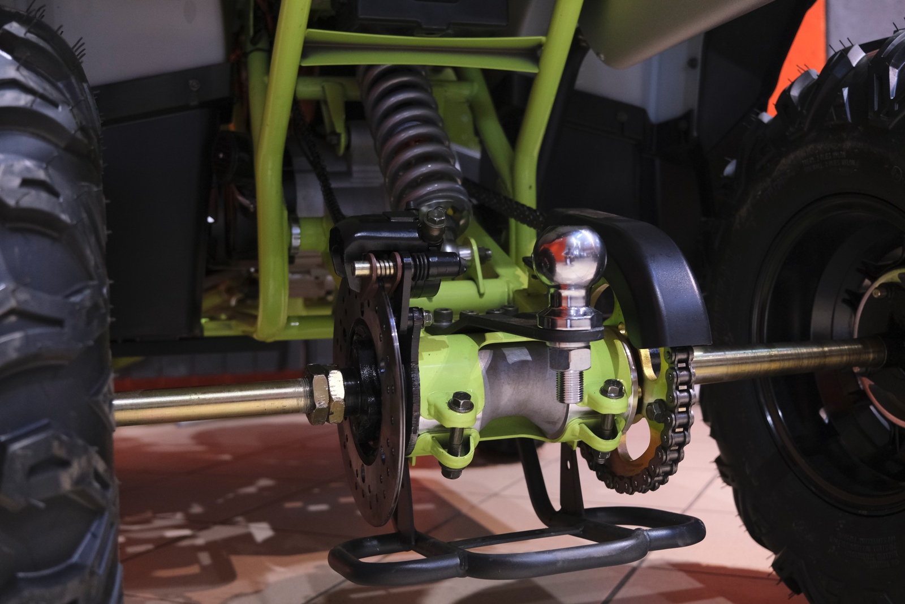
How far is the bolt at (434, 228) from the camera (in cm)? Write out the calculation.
Edge pixels: (433, 207), (433, 245)
Physical size ≈ 2.6 cm
Apparent size = 245 - 207 = 38 px
Focal length ≈ 980 px
Depth = focal length × physical size / apparent size = 980 × 2.6 / 38 = 67.1 cm
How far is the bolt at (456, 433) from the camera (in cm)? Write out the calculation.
Edge pixels: (462, 391), (453, 479)
Physical size ≈ 6.0 cm
Apparent size = √((462 - 453)² + (479 - 391)²) = 88 px
Depth = focal length × physical size / apparent size = 980 × 6.0 / 88 = 66.8 cm
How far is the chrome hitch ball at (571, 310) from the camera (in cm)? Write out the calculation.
Edge pixels: (568, 225), (568, 403)
Physical size ≈ 12.2 cm
Apparent size = 403 - 225 = 178 px
Depth = focal length × physical size / apparent size = 980 × 12.2 / 178 = 67.2 cm
